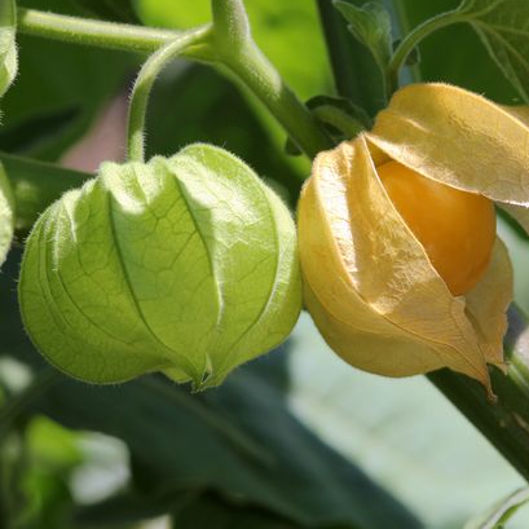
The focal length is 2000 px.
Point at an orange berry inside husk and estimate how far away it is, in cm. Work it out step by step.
Pixel: (444, 224)
Edge pixels: (391, 162), (484, 272)
Apparent span = √((484 - 391)² + (272 - 162)²) = 144 px
Actual span ≈ 1.6 cm
Distance = focal length · actual span / apparent span = 2000 · 1.6 / 144 = 22.2 cm
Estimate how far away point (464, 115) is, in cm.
22.4
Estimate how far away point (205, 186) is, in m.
0.221
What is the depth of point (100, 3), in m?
0.279
